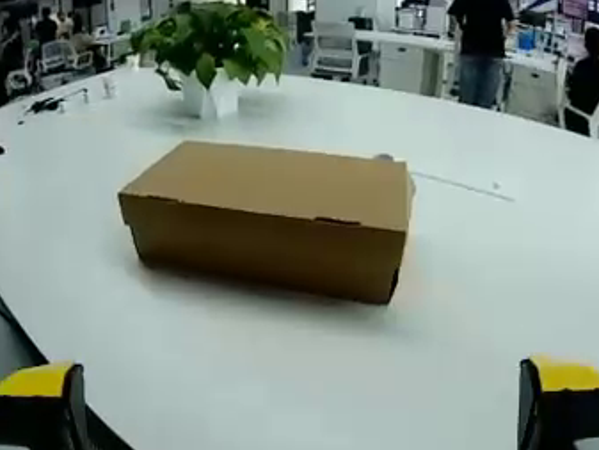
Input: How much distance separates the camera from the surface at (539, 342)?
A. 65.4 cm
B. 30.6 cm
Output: B. 30.6 cm
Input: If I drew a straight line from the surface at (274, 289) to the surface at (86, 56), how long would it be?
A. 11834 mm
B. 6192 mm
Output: B. 6192 mm
